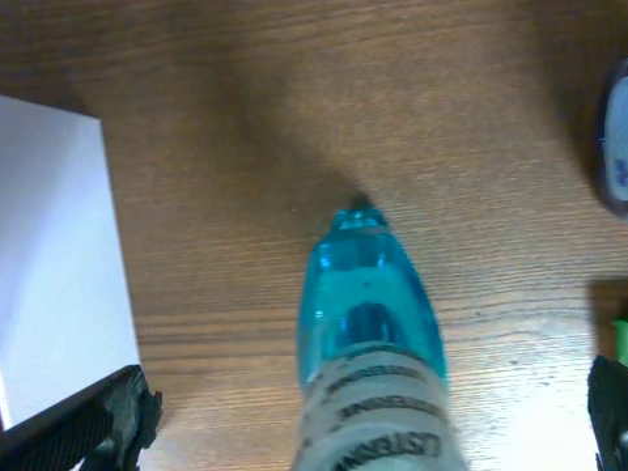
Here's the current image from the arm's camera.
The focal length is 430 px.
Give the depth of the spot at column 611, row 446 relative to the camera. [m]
0.078
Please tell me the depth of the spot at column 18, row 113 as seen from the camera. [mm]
188
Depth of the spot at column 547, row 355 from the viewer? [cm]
22.8
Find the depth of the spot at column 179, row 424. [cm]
26.0
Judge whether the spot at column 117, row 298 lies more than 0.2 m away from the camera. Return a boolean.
True
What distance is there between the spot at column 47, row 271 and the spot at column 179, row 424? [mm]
124
